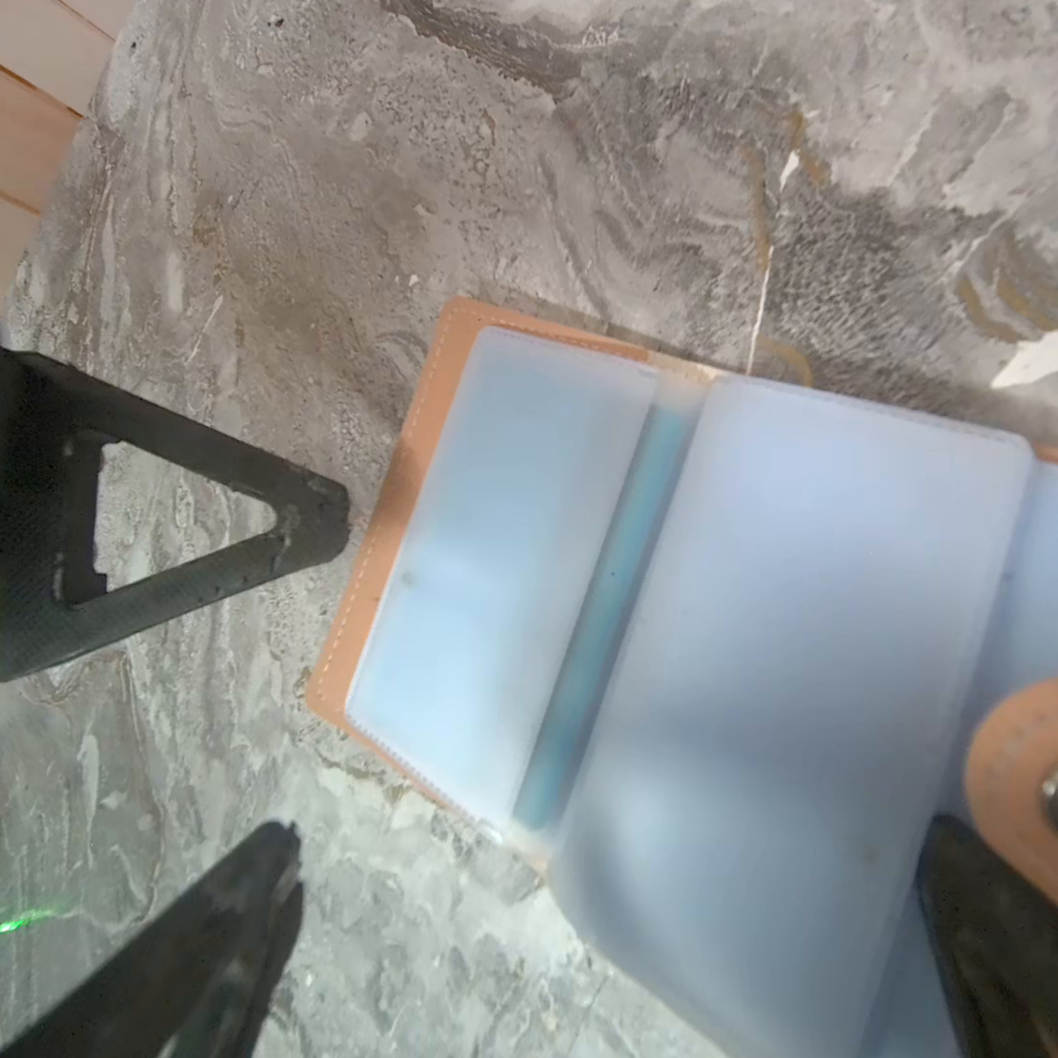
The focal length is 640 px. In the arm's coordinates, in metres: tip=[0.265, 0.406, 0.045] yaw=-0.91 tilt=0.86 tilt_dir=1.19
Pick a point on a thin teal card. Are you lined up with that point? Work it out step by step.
Thin teal card: at (606, 600)
Where the gripper would land, going straight down: (651, 841)
Error right in the image ≈ -0.013 m
Error up in the image ≈ 0.038 m
Image right, in the arm's axes = (cos(yaw), sin(yaw)) = (cos(-0.91), sin(-0.91)) = (0.614, -0.790)
Image up, in the arm's axes = (-sin(yaw), cos(yaw)) = (0.790, 0.614)
Move = error right × image right + error up × image up = -0.013 × (0.614, -0.790) + 0.038 × (0.790, 0.614) = (0.022, 0.034) m
Goal = tip + move = (0.265, 0.406) + (0.022, 0.034) = (0.287, 0.440) m
Length of the move = √(0.022² + 0.034²) = 0.040 m
Lined up (within 0.02 m)? 0.040 ≥ 0.02, so no
